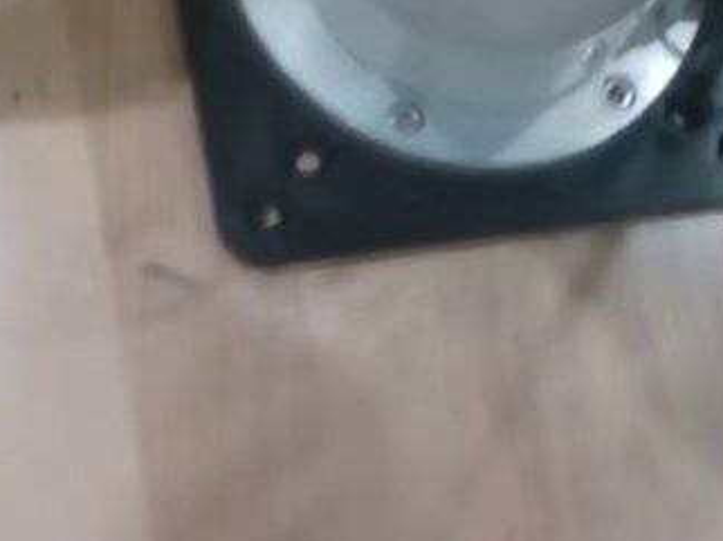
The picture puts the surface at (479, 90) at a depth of 0.290 meters.
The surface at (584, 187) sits 0.325 meters from the camera.
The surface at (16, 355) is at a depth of 0.310 meters.
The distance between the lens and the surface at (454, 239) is 0.326 meters.
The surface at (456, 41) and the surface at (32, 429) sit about 0.126 meters from each other.
